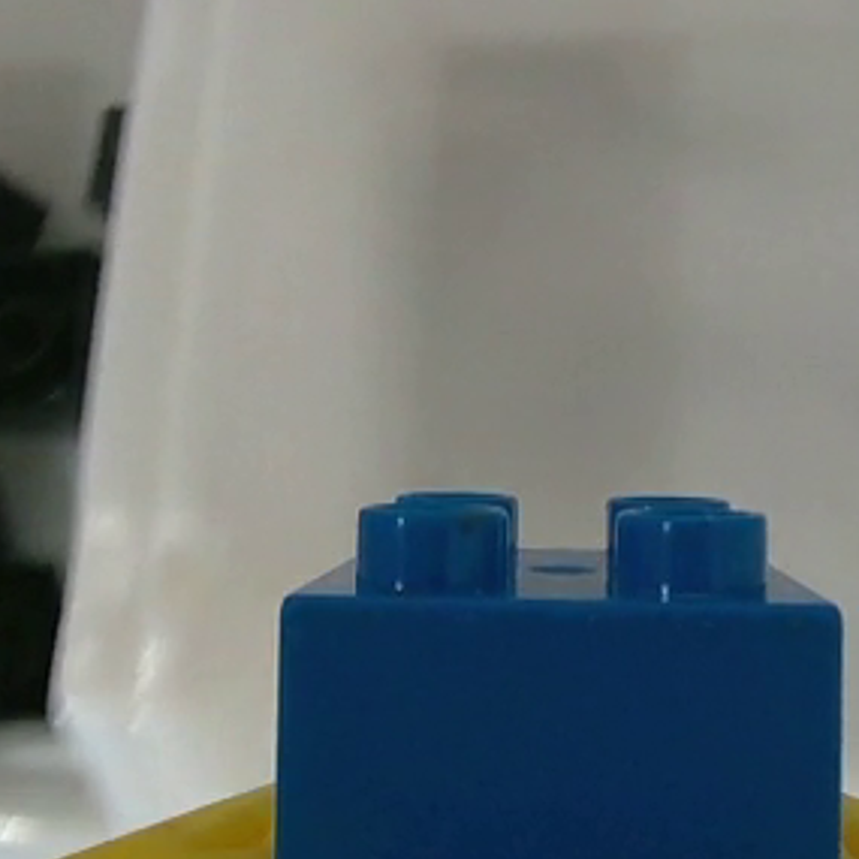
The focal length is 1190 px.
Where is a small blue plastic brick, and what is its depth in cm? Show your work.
Position in the image: (565, 788)
Edges: (278, 800), (839, 800)
Apparent size = 839 − 278 = 561 px
True size ≈ 3.1 cm
Distance from the camera = focal length × true size ÷ apparent size = 1190 × 3.1 ÷ 561 = 6.6 cm
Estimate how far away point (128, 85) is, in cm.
25.0
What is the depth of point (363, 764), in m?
0.07
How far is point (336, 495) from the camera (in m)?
0.19
